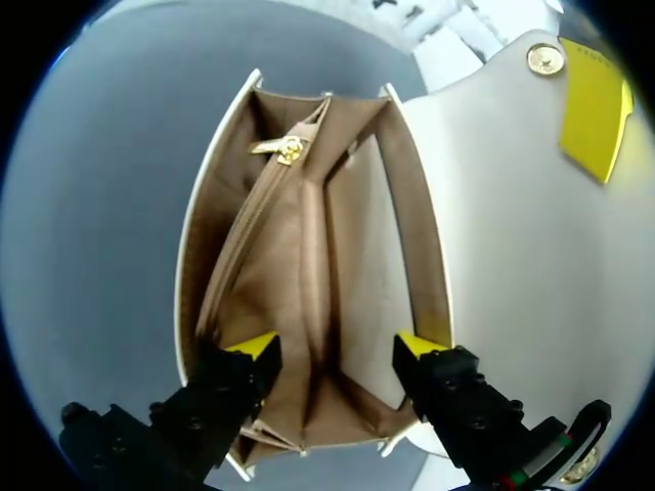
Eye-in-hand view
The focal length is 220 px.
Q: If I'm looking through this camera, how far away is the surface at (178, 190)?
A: Its depth is about 13.9 centimeters.
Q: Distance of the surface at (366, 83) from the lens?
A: Around 25.8 centimeters.
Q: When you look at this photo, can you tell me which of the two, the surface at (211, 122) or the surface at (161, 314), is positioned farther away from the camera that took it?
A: The surface at (211, 122) lies farther out.
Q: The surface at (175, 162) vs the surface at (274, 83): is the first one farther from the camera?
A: No.
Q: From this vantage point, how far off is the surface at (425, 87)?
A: Somewhere near 35.3 centimeters.
